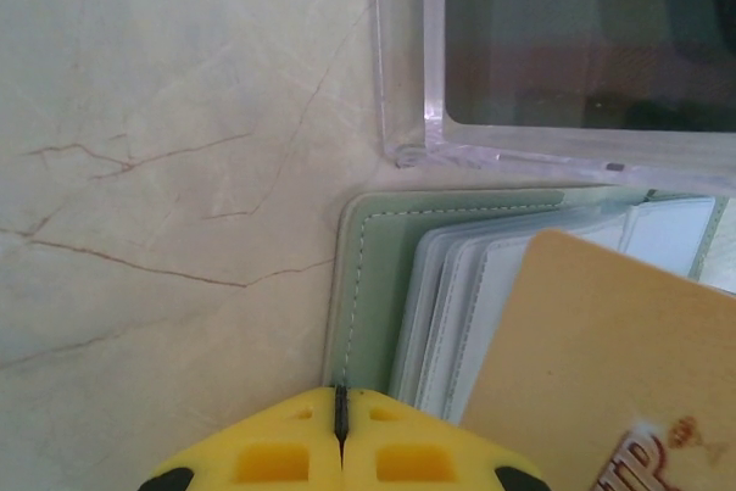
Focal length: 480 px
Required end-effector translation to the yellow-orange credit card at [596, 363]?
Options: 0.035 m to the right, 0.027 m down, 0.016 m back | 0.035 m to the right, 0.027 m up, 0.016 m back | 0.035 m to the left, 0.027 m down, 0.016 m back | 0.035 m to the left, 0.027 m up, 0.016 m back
0.035 m to the right, 0.027 m up, 0.016 m back
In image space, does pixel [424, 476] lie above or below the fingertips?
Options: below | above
below
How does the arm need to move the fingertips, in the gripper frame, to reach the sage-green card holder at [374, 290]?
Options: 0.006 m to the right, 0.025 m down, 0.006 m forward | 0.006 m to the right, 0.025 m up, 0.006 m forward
0.006 m to the right, 0.025 m up, 0.006 m forward
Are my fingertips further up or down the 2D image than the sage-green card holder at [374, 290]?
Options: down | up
down
